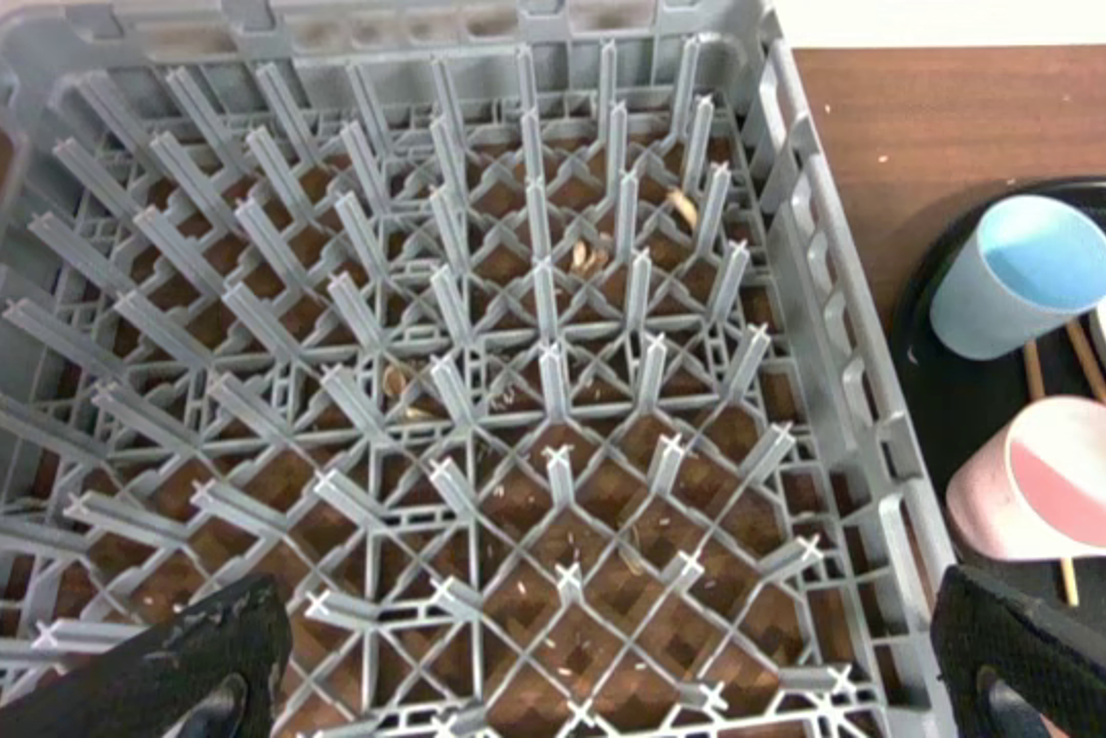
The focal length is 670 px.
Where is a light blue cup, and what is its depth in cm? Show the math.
Position in the image: (1031, 275)
Edges: (978, 359), (1072, 210)
Span in the image = √((1072 - 978)² + (359 - 210)²) = 176 px
Real span ≈ 10.0 cm
Depth = focal length · real span / span in the image = 670 · 10.0 / 176 = 38.1 cm
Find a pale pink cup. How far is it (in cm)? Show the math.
Position in the image: (1057, 495)
Edges: (1058, 396), (1058, 558)
Span in the image = 558 - 396 = 162 px
Real span ≈ 7.9 cm
Depth = focal length · real span / span in the image = 670 · 7.9 / 162 = 32.7 cm
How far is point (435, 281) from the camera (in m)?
0.36
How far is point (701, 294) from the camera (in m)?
0.44
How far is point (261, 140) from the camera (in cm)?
38.9
